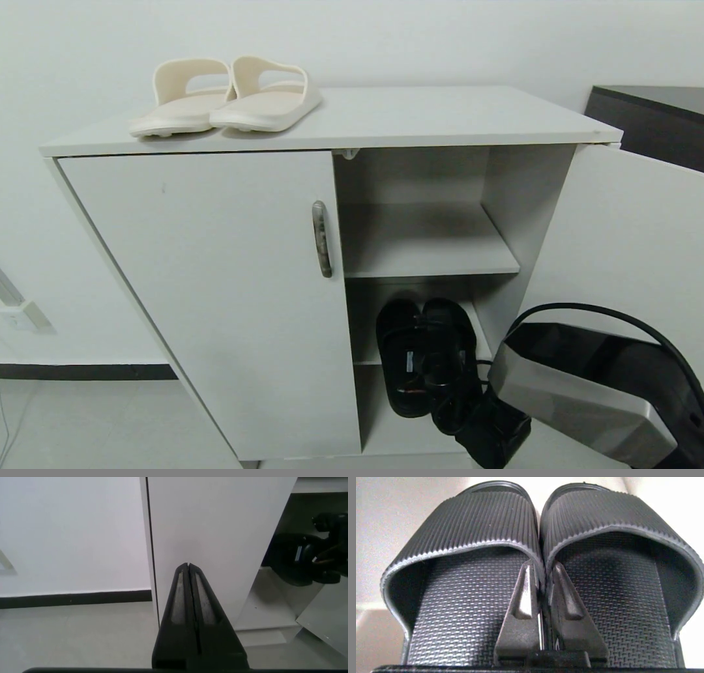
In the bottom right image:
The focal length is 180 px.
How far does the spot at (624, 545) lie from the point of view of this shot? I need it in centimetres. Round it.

16 centimetres.

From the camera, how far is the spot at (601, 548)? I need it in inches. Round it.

Roughly 6 inches from the viewpoint.

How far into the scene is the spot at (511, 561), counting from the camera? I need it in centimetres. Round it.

I'd say 15 centimetres.

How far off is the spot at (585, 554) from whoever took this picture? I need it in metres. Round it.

Roughly 0.16 metres.

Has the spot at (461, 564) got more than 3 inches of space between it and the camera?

yep

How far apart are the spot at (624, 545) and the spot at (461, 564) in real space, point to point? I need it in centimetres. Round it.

approx 15 centimetres

